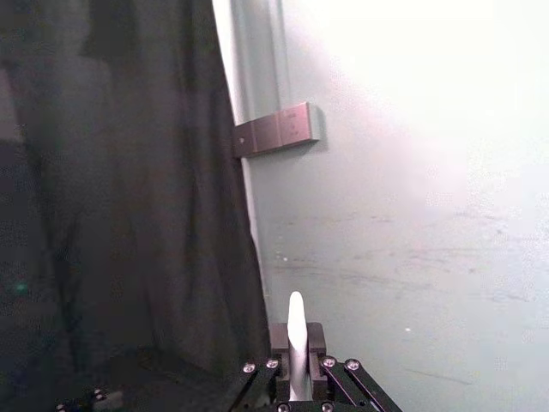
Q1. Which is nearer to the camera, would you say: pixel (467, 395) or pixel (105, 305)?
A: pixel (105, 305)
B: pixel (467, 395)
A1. B: pixel (467, 395)

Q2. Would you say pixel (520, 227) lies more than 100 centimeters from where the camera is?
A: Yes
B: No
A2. B: No

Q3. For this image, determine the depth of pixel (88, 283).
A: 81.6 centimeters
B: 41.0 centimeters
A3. A: 81.6 centimeters

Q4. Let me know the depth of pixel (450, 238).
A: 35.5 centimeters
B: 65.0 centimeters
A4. B: 65.0 centimeters

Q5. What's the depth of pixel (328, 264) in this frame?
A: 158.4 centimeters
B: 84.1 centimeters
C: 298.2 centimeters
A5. B: 84.1 centimeters

